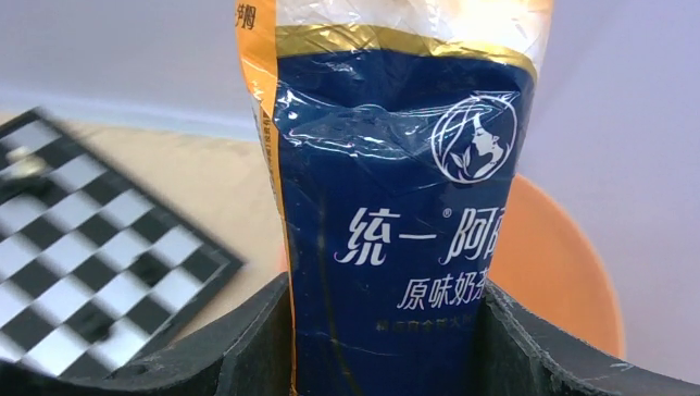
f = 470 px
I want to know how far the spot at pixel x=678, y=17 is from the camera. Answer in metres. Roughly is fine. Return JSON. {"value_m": 0.42}
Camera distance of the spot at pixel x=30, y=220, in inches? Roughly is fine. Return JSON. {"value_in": 20}
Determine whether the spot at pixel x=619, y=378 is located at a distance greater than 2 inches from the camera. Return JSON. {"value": true}
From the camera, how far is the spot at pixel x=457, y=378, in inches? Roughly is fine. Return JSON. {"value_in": 4}
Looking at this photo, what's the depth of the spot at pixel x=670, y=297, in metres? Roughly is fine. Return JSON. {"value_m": 0.40}
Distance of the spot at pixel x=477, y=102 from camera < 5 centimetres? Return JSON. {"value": false}
